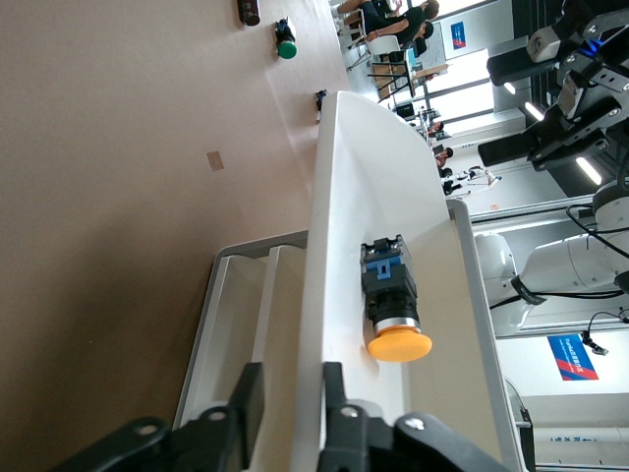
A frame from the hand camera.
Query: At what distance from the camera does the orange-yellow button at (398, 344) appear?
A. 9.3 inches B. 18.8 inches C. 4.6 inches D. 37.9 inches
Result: A
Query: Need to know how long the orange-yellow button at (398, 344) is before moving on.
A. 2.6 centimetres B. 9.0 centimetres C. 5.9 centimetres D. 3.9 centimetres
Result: D
